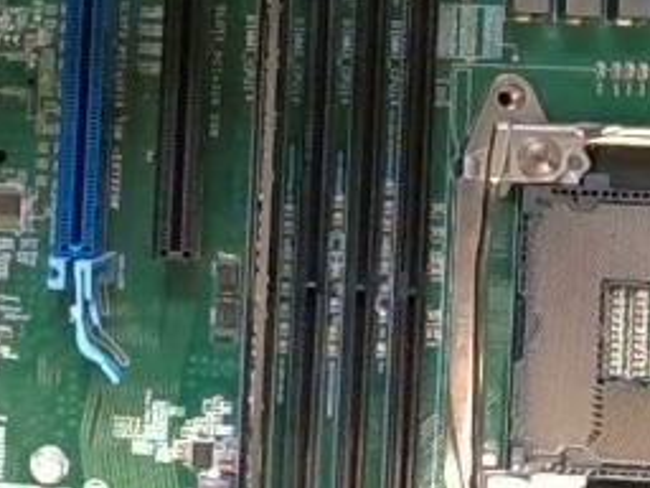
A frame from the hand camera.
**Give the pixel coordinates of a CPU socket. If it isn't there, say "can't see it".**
(641, 306)

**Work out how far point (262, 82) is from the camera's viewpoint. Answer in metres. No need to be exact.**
0.21

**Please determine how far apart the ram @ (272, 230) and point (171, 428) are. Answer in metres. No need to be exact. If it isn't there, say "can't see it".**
0.05

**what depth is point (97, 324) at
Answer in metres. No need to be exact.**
0.20

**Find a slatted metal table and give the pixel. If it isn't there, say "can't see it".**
can't see it

